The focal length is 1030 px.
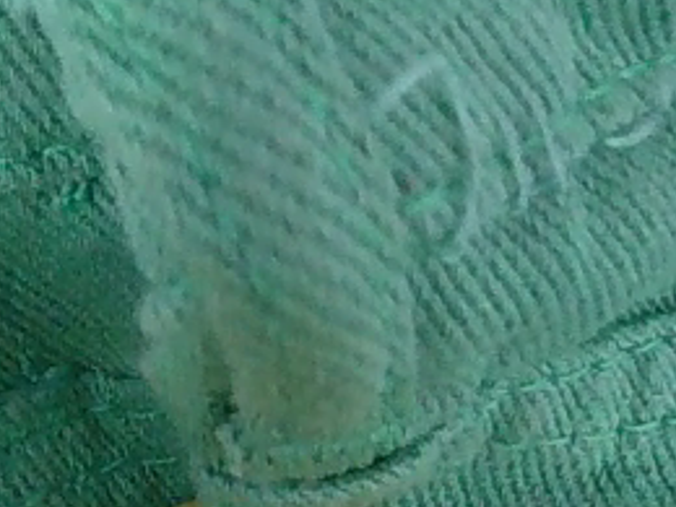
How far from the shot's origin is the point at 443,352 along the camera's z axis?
8.1 centimetres

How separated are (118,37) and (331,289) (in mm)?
24

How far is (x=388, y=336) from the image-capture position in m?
0.077

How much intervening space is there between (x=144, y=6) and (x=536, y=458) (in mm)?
55

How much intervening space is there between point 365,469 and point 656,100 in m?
0.042

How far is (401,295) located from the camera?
0.255 feet

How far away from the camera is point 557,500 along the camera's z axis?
0.099 m

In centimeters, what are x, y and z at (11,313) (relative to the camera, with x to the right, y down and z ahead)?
(-2.9, 0.5, 8.8)

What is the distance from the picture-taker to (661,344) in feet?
0.329

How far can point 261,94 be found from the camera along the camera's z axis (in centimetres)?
7.2

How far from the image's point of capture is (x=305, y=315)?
0.244 ft

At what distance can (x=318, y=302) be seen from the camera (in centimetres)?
7.4

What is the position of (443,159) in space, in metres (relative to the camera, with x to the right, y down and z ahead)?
(0.008, -0.007, 0.079)

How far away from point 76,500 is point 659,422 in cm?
5.4

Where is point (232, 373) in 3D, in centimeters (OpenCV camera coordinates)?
(-0.8, 0.9, 7.4)

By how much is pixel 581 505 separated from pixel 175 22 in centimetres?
6.0

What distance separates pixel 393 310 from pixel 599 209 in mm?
23

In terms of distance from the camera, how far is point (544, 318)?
0.282ft
